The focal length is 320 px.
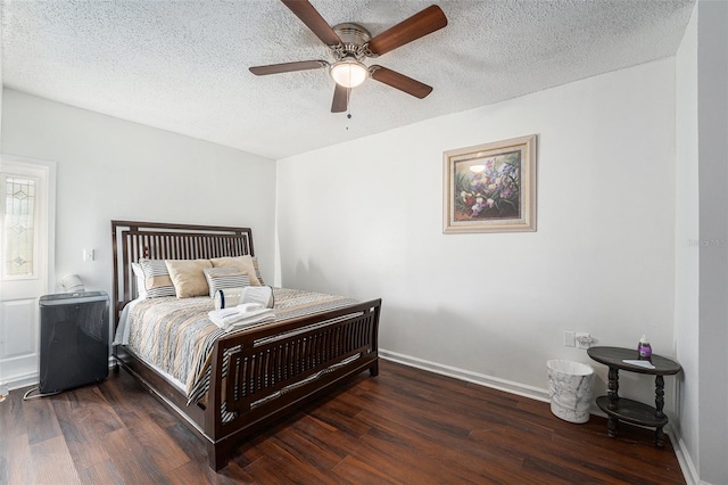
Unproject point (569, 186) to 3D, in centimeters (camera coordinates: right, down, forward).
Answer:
(162, -44, 254)

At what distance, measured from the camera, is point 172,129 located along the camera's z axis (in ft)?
11.9

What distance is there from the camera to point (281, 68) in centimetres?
191

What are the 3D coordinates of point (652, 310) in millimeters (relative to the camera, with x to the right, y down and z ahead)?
(2000, 469, 2227)

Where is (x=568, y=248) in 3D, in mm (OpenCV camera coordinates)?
(1611, 49, 2533)

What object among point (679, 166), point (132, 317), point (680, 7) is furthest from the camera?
point (132, 317)

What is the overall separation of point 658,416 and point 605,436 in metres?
0.33

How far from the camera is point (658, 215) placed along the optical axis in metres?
2.21

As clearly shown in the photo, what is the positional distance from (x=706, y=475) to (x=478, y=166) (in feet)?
7.84

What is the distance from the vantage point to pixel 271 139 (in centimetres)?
395

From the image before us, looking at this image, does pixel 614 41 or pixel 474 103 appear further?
pixel 474 103

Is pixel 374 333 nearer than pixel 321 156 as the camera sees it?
Yes

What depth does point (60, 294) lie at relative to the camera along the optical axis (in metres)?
2.79

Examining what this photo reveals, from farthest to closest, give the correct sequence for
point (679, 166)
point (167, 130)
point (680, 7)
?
1. point (167, 130)
2. point (679, 166)
3. point (680, 7)

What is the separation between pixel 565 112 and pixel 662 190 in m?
0.89

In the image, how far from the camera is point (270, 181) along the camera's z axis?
480cm

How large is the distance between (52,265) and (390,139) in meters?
3.48

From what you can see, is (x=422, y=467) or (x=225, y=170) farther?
(x=225, y=170)

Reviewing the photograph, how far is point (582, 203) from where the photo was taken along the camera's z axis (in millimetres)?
2475

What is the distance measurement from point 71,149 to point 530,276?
434 cm

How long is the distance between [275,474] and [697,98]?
2.98 meters

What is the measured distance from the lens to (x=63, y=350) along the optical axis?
8.60 ft

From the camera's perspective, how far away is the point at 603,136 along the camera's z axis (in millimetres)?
2400
